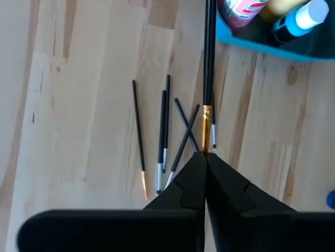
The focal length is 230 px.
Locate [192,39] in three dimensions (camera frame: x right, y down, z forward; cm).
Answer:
(3.7, -12.5, 32.6)

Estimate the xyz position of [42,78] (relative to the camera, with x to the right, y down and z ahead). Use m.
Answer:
(-0.164, -0.062, 0.311)

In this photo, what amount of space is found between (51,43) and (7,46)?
2.10 inches

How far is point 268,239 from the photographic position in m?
0.04

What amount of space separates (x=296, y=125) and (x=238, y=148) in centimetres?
10.4

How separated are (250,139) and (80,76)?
0.863 ft

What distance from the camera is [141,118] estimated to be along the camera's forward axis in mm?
326

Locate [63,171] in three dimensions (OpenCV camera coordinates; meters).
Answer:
(-0.142, 0.062, 0.321)

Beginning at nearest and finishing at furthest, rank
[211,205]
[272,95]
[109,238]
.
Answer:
1. [109,238]
2. [211,205]
3. [272,95]

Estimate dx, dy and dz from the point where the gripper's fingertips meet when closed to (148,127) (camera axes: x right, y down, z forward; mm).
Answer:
(-46, -17, 219)

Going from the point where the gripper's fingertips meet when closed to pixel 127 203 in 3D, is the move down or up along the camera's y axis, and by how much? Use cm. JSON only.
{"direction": "down", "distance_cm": 9.3}

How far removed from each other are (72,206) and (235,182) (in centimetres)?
31.0

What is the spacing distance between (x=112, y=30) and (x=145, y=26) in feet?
0.15

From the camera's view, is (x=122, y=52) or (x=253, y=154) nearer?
(x=122, y=52)

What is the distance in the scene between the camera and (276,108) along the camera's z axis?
13.53 inches

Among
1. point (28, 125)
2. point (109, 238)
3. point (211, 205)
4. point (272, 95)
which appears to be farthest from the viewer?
point (272, 95)

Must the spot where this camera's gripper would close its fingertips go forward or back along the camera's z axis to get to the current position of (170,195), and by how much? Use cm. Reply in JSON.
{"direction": "back", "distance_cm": 4.3}

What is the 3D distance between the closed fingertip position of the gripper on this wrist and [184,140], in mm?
220

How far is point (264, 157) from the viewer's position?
34.7 cm

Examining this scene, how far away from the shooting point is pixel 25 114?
31.2cm

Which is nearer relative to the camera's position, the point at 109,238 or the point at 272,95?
the point at 109,238

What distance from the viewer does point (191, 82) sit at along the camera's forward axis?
32.9 centimetres

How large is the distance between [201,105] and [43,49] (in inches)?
8.86

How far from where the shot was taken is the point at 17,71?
1.011 feet

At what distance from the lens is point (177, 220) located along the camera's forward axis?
3.4cm

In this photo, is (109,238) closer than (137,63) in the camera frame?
Yes

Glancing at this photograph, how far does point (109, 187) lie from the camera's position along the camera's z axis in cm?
32.7
